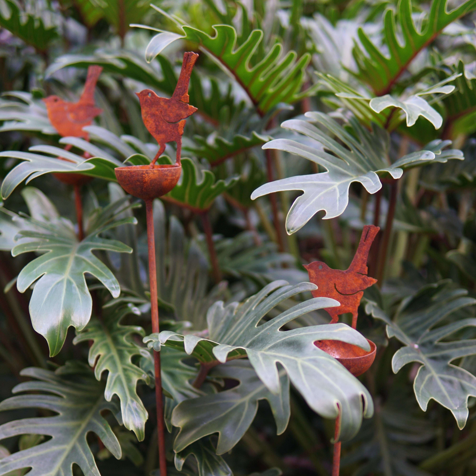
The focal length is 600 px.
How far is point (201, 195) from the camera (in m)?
0.91
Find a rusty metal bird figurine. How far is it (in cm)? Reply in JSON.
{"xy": [169, 110], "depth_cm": 66.0}
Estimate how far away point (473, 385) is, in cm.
70.2
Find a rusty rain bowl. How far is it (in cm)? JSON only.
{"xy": [148, 179], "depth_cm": 63.3}
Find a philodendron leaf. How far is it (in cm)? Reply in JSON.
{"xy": [281, 349], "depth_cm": 60.1}
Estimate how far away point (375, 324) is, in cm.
84.6
